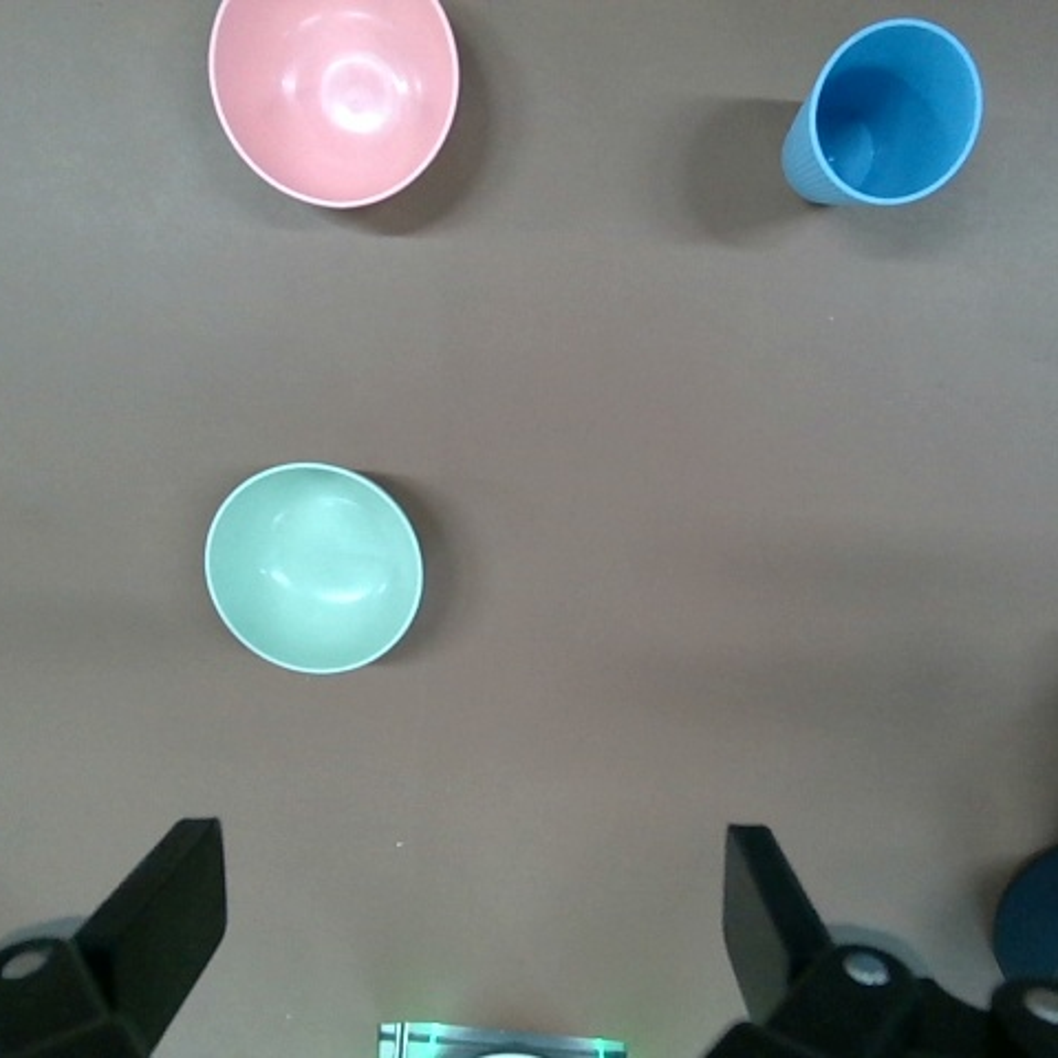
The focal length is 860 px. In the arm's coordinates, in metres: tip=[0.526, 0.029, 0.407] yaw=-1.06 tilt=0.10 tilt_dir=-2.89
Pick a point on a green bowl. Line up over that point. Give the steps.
Green bowl: at (316, 574)
Spot straight below the gripper: (532, 489)
Error right in the picture ≈ -0.148 m
Error up in the picture ≈ -0.057 m
Picture right, in the arm's axes = (cos(yaw), sin(yaw)) = (cos(-1.06), sin(-1.06)) = (0.489, -0.872)
Picture up, in the arm's axes = (-sin(yaw), cos(yaw)) = (0.872, 0.489)
Move = error right · picture right + error up · picture up = -0.148 · (0.489, -0.872) + (-0.057) · (0.872, 0.489) = (-0.122, 0.101) m
New position = tip + move = (0.526, 0.029) + (-0.122, 0.101) = (0.404, 0.130) m
Distance to move = √((-0.122)² + 0.101²) = 0.158 m
Lined up to begin with (within 0.02 m)? 0.158 ≥ 0.02, so no
